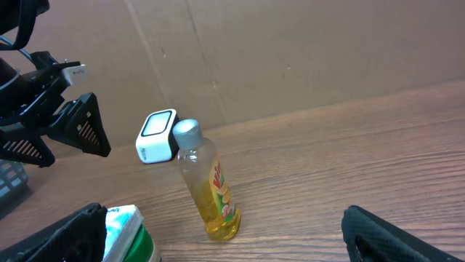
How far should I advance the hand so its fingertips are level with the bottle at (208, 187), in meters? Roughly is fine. The approach depth from the fingertips to the bottle at (208, 187) is about 0.16 meters.
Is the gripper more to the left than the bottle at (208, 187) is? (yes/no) No.
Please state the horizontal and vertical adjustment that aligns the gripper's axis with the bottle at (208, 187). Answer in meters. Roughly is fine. The sideways and vertical offset from the gripper's axis to the bottle at (208, 187) is 0.03 meters left and 0.11 meters down.
